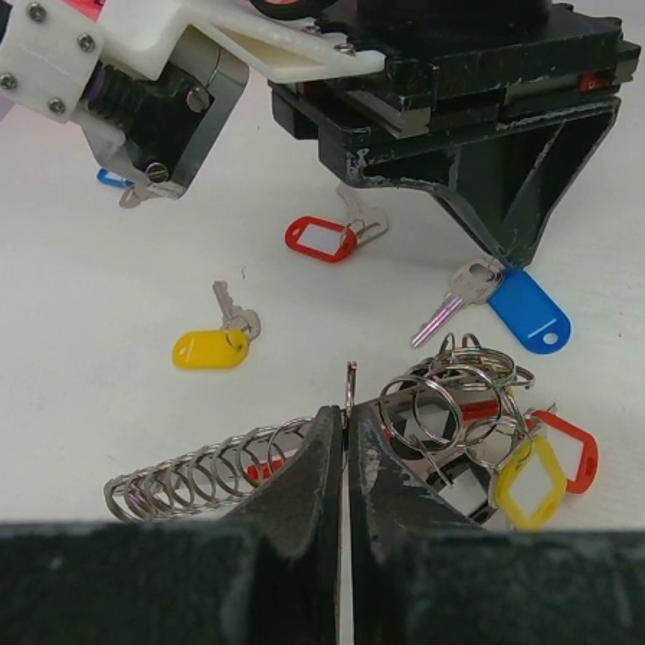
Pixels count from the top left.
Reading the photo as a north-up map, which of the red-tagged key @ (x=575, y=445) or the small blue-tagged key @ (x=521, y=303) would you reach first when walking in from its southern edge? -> The red-tagged key.
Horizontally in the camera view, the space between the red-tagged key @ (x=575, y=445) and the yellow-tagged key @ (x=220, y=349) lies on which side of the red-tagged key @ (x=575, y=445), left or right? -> Left.
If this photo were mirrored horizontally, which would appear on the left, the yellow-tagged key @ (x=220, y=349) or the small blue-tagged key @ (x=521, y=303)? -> The small blue-tagged key.
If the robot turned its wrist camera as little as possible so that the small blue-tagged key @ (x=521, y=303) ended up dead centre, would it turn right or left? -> Right.
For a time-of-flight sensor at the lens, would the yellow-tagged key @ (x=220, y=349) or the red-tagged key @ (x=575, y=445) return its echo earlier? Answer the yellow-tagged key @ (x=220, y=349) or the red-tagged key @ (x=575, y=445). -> The red-tagged key.
